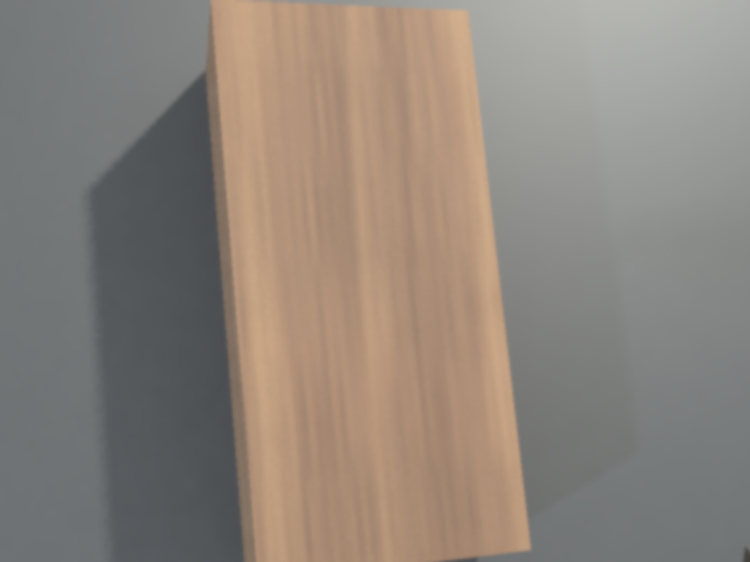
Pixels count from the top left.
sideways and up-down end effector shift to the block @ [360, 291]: 0.9 cm left / 0.2 cm up
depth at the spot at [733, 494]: 24.9 cm
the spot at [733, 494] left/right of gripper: right
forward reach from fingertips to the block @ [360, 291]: 9.3 cm
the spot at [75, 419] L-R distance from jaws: 7.1 cm left
